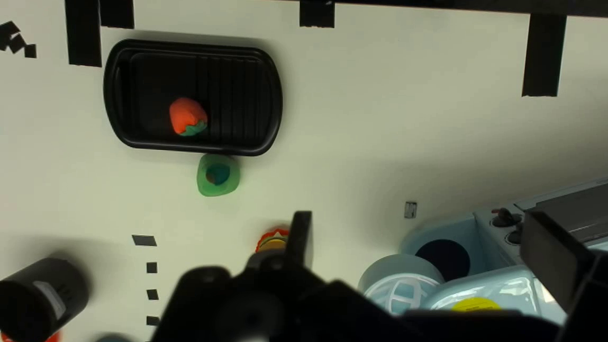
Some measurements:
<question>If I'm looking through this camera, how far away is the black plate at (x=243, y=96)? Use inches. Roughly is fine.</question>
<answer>22 inches</answer>
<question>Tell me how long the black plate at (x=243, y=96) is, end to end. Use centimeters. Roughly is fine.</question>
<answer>26 centimeters</answer>
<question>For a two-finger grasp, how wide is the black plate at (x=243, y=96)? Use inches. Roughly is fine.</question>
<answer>6 inches</answer>
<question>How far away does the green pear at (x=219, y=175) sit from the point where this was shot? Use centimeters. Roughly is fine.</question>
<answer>53 centimeters</answer>
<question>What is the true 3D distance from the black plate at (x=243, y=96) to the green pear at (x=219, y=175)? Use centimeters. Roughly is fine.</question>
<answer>12 centimeters</answer>
